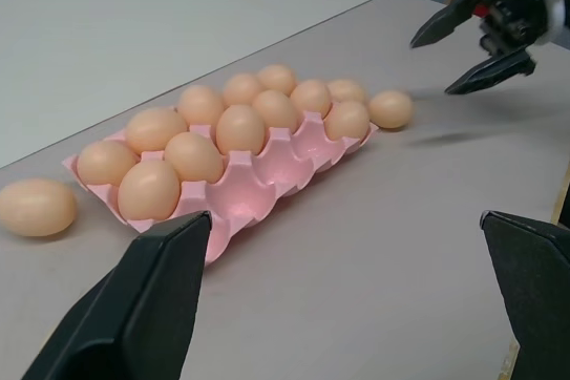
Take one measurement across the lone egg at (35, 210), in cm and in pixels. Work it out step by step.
Real span ~ 3.7 cm
Edges: (35, 178), (35, 236)
Span in the image = 236 - 178 = 58 px
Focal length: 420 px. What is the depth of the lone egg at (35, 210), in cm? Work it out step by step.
Depth = focal length * real span / span in the image = 420 * 3.7 / 58 = 26.8 cm
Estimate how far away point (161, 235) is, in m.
0.079
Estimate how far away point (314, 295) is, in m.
0.272
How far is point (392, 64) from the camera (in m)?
0.540
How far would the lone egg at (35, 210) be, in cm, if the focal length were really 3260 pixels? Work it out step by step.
Depth = focal length * real span / span in the image = 3260 * 3.7 / 58 = 208.0 cm
